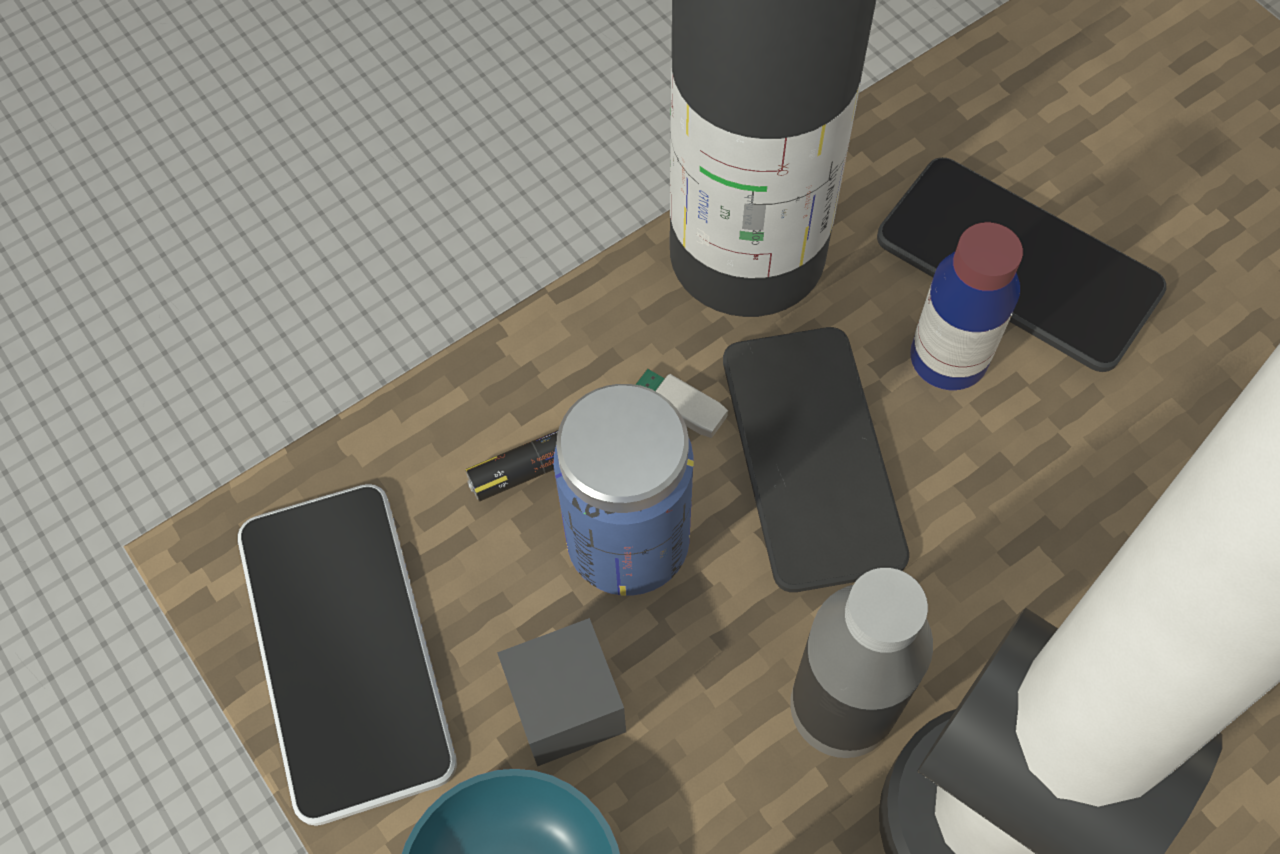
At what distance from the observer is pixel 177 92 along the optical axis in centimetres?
200.9

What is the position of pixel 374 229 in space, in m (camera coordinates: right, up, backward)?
(-0.364, 0.271, -1.899)

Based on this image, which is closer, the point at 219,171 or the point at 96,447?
the point at 96,447

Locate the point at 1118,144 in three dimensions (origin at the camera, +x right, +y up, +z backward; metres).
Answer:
(0.279, 0.164, -0.806)

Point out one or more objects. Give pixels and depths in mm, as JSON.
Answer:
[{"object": "phone", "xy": [1055, 269], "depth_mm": 759}, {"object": "bottle", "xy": [968, 308], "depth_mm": 668}]

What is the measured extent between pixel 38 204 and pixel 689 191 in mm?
1524

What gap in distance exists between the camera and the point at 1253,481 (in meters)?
0.326

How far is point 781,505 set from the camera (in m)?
0.700

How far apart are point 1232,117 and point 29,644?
56.16 inches

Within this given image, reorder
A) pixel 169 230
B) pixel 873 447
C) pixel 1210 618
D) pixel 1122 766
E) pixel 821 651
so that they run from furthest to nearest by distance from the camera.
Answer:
pixel 169 230, pixel 873 447, pixel 821 651, pixel 1122 766, pixel 1210 618

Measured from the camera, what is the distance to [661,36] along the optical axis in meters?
2.043

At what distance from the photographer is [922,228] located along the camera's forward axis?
30.40 inches

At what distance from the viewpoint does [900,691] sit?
55.8cm

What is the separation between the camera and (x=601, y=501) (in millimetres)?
586

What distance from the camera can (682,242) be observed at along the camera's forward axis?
2.396 feet

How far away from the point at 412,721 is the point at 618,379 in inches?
8.27

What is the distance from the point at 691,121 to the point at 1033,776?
32.5cm

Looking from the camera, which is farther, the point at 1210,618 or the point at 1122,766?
the point at 1122,766
